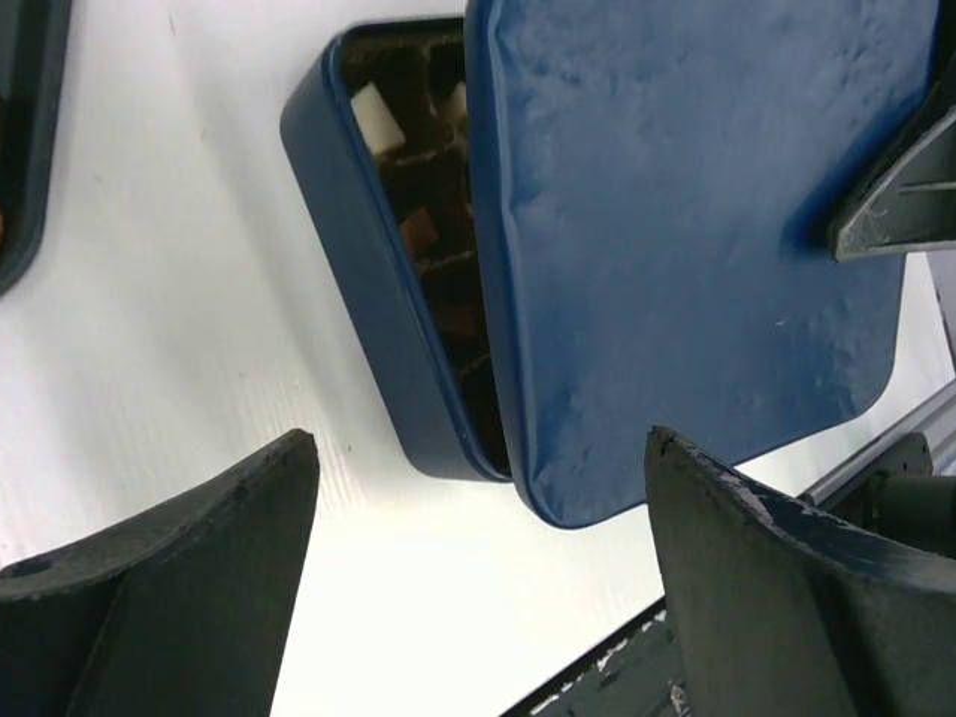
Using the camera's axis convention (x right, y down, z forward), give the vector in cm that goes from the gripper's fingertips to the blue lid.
[6.3, -9.5, 5.4]
